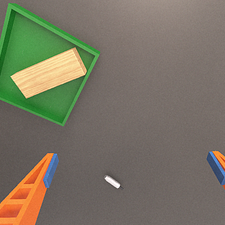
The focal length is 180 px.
Query: Along the viewing direction, how far away is the plug at (112,182)?
Result: 32.9 centimetres
Query: Along the viewing direction, how far away is the tray at (29,51)?
Result: 22.5 centimetres
Query: Along the viewing direction, how far away is the block at (50,73)?
Result: 21.9 centimetres
Query: Along the viewing direction, how far away is pixel (89,170)?
Result: 32.7 centimetres
Query: Along the viewing direction, how far away is pixel (181,160)?
Result: 31.3 centimetres
